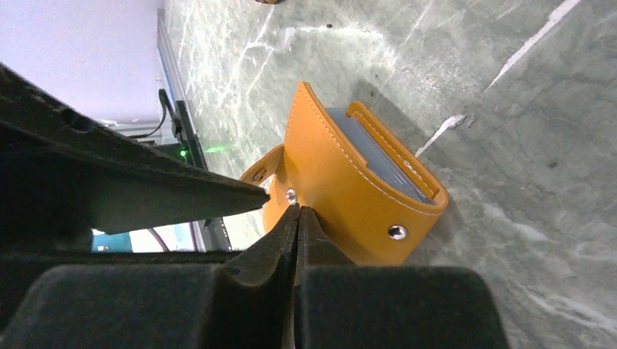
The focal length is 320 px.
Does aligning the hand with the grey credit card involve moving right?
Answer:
Yes.
